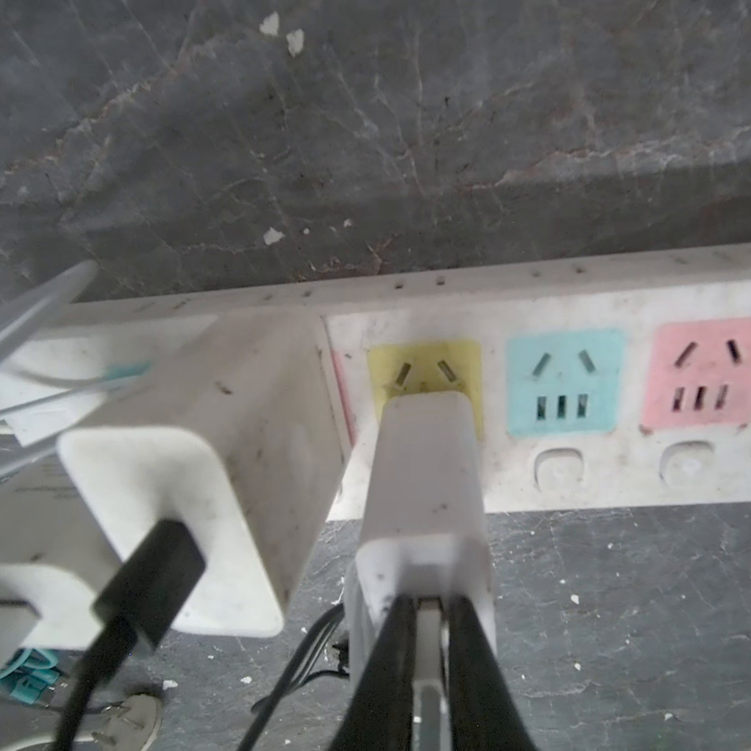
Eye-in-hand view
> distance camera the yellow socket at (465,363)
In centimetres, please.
About 12.6 centimetres.
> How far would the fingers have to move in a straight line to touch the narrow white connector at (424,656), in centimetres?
The narrow white connector at (424,656) is 1.7 centimetres away.
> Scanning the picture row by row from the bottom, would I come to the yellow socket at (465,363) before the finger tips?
No.
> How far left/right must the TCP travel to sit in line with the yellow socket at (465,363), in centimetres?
It comes to 0.8 centimetres to the right.
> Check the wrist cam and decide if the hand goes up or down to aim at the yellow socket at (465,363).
Looks like up.
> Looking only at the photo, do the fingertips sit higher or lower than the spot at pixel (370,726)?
The fingertips are higher in the photo.
